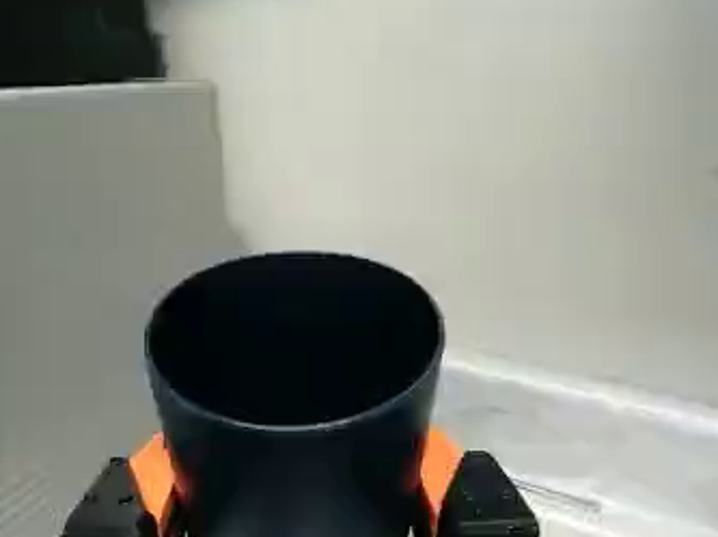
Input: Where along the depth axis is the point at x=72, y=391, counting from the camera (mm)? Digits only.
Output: 326
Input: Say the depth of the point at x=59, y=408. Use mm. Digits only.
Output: 318
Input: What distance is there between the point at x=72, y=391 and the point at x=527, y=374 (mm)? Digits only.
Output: 363
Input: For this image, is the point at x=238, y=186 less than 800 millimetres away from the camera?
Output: Yes
